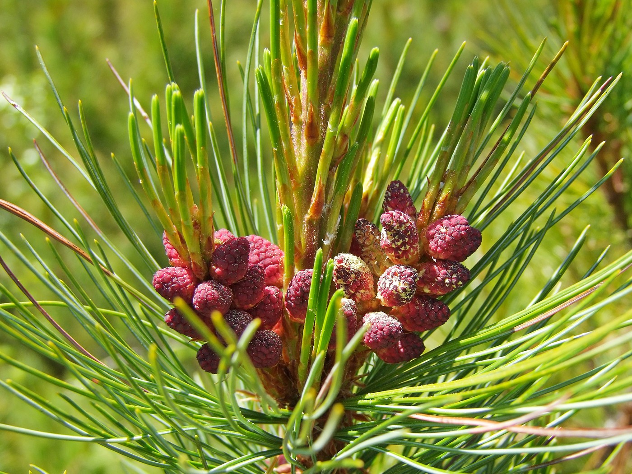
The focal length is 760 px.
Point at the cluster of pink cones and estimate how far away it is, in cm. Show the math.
Position in the image: (363, 274)
Endpoints: (165, 314), (464, 267)
Apparent size = √((464 - 165)² + (314 - 267)²) = 303 px
True size ≈ 6.0 cm
Depth = focal length · true size / apparent size = 760 · 6.0 / 303 = 15.0 cm
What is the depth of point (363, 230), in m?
0.161
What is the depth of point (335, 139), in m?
0.152
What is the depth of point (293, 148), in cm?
15.7
